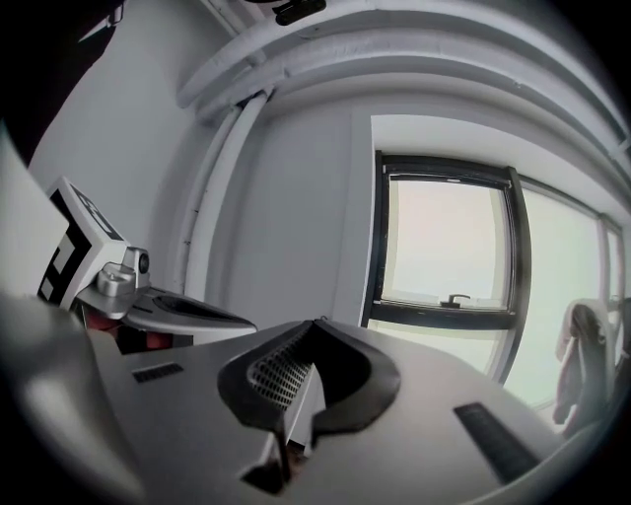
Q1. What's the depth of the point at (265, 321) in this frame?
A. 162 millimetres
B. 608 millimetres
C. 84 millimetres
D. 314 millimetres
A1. B

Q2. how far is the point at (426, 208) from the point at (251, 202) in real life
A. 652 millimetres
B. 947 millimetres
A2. B

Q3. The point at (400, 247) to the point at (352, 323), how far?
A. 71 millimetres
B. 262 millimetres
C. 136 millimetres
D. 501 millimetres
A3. D

